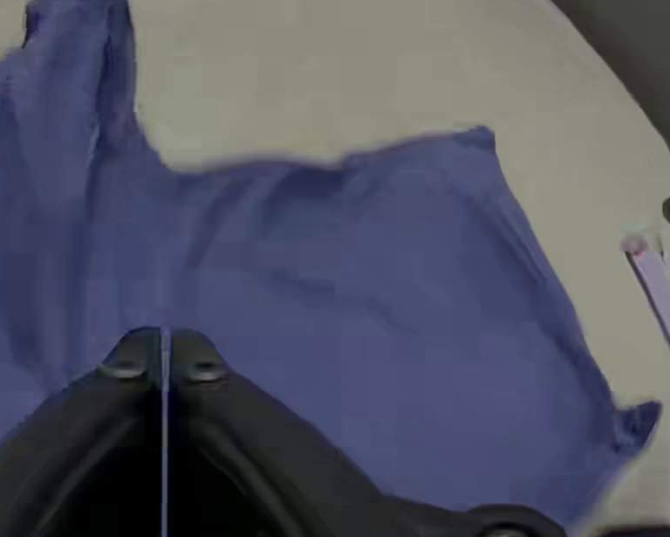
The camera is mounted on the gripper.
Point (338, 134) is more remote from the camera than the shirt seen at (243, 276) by 11 cm.
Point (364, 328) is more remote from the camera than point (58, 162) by 9 cm.
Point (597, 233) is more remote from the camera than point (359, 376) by 25 cm.
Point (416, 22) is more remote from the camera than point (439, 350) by 23 cm.
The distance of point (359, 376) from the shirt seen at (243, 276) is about 10 cm.
